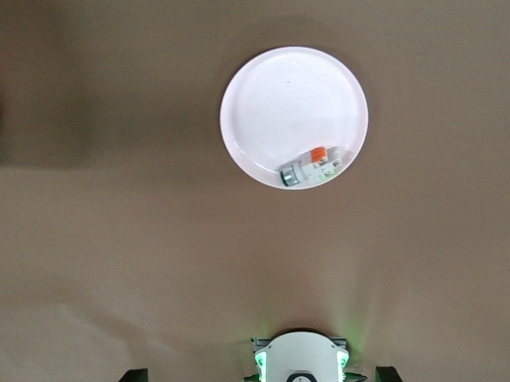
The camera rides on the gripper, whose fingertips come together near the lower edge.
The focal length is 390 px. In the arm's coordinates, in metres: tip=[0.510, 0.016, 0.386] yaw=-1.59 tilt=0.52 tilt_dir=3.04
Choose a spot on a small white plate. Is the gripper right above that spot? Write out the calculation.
Small white plate: at (293, 101)
Spot straight below the gripper: (288, 97)
Error right in the image ≈ 0.005 m
Error up in the image ≈ -0.005 m
Image right, in the arm's axes = (cos(yaw), sin(yaw)) = (cos(-1.59), sin(-1.59)) = (-0.019, -1.000)
Image up, in the arm's axes = (-sin(yaw), cos(yaw)) = (1.000, -0.019)
Move = error right × image right + error up × image up = 0.005 × (-0.019, -1.000) + (-0.005) × (1.000, -0.019) = (-0.005, -0.005) m
Goal = tip + move = (0.510, 0.016) + (-0.005, -0.005) = (0.505, 0.011) m
Distance to move = √((-0.005)² + (-0.005)²) = 0.007 m
Lined up (within 0.02 m)? 0.007 < 0.02, so yes
